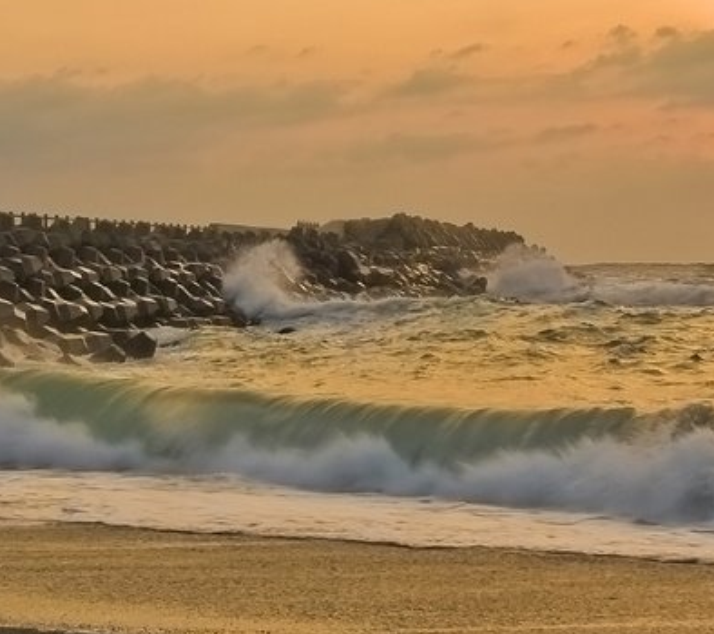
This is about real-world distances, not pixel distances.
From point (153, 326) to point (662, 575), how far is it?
31.4 meters

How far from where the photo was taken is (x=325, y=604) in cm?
809

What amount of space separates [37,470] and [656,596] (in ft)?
25.6

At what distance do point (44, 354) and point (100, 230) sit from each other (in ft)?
89.7

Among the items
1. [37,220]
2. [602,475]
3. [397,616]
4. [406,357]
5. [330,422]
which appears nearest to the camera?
[397,616]

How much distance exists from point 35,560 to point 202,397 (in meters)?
7.63

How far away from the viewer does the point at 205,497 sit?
44.5ft

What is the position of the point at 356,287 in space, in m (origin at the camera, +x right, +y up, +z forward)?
(-0.04, 1.05, 62.48)

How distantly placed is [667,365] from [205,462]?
1000cm

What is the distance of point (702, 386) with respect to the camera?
2067cm

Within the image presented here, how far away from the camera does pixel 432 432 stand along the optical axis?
15.5 m

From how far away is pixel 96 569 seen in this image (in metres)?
9.14

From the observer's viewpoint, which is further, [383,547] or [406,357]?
[406,357]

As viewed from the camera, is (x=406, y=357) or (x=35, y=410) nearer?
(x=35, y=410)

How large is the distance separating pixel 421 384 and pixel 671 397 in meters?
3.16

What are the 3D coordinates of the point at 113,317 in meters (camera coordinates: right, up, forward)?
(-5.15, -0.02, 37.74)

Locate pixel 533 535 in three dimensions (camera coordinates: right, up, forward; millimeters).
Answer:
(1108, -1370, 11447)

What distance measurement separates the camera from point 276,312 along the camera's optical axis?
46.7 m

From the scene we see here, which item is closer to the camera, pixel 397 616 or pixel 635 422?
pixel 397 616

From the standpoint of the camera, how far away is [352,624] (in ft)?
24.5

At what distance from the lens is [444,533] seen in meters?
11.4

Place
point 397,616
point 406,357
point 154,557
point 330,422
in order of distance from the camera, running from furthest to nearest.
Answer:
1. point 406,357
2. point 330,422
3. point 154,557
4. point 397,616

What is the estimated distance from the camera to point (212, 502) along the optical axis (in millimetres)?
13176
